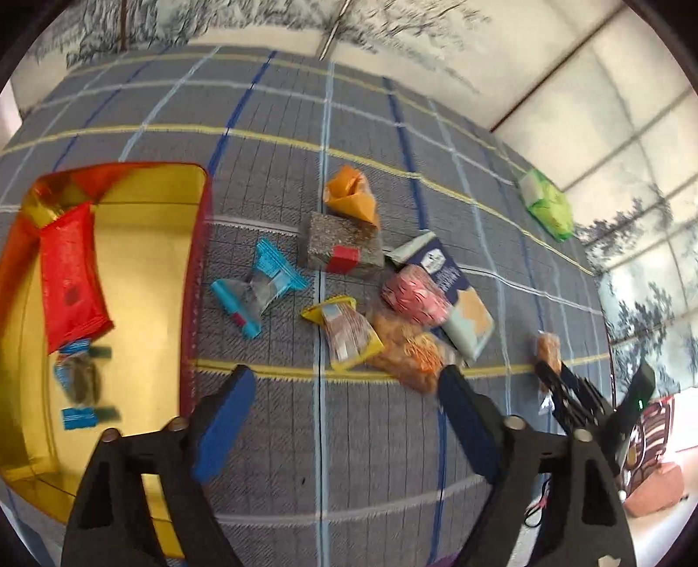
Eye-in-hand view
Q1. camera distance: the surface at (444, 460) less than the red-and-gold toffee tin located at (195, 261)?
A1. no

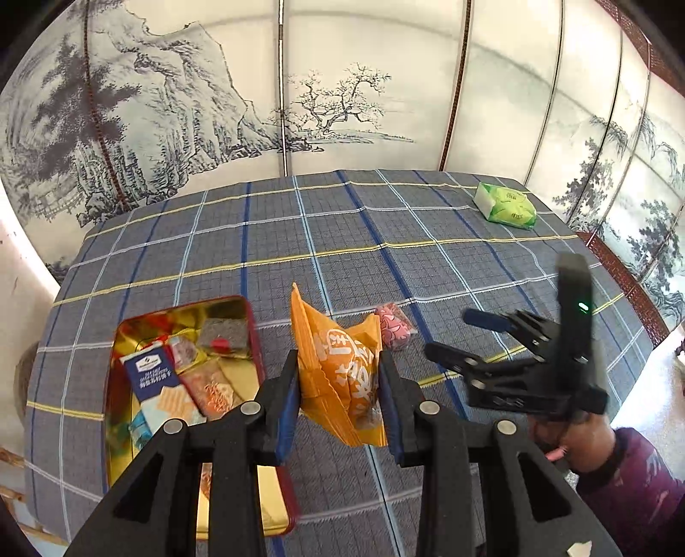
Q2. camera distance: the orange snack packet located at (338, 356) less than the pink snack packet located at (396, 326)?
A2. yes

